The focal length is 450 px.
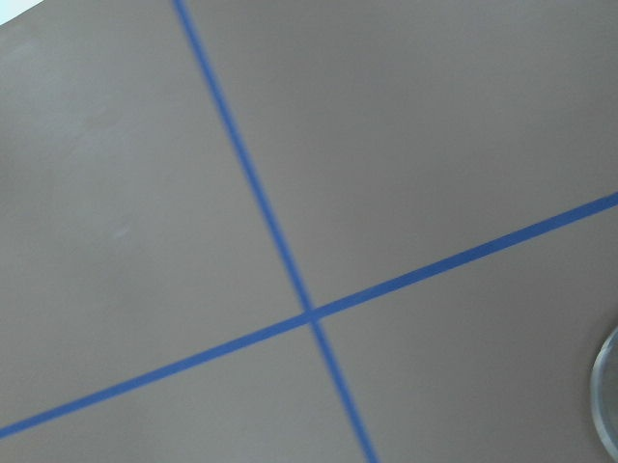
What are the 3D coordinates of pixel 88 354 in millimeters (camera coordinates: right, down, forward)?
(-217, 119, 440)

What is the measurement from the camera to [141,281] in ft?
1.416

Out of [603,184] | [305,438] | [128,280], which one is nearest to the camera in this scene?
[603,184]

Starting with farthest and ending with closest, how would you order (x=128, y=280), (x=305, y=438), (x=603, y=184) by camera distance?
(x=128, y=280)
(x=305, y=438)
(x=603, y=184)

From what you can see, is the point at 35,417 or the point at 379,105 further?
the point at 35,417

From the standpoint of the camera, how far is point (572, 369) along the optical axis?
0.363 metres

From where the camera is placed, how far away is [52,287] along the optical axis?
449 millimetres

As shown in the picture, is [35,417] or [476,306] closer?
[476,306]

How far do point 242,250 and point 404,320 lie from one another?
15.7cm

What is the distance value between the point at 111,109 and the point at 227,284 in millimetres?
208

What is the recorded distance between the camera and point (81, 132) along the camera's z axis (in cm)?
44.6

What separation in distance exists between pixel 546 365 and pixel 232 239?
289mm

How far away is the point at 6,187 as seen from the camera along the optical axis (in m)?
0.460

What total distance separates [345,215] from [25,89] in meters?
0.354

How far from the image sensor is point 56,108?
1.480 feet

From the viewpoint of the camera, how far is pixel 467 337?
378mm

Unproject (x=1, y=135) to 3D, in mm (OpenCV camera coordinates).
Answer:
(-319, -102, 462)

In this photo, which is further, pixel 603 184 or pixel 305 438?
pixel 305 438

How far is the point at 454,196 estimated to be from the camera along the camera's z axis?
381 millimetres

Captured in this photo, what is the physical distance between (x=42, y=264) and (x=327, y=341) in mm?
298

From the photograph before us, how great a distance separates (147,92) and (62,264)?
19.1 centimetres

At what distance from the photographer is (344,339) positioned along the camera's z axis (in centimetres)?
39.6

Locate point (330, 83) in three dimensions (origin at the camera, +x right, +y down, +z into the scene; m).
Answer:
(0.019, -0.135, 0.402)
